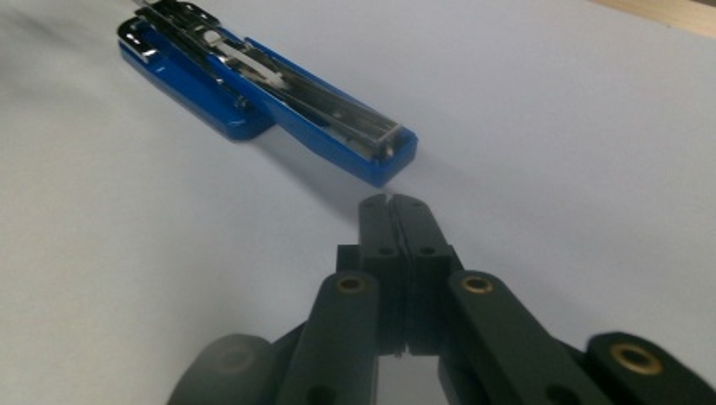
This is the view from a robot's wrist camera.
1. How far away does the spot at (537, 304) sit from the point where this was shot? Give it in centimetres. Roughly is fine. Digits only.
14
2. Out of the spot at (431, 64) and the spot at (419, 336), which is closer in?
spot at (419, 336)
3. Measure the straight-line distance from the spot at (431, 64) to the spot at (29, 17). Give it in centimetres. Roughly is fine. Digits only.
29
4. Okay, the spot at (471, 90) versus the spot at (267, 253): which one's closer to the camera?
spot at (267, 253)
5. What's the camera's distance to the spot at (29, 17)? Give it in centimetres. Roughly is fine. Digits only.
27
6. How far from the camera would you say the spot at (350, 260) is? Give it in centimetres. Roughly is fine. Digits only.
8
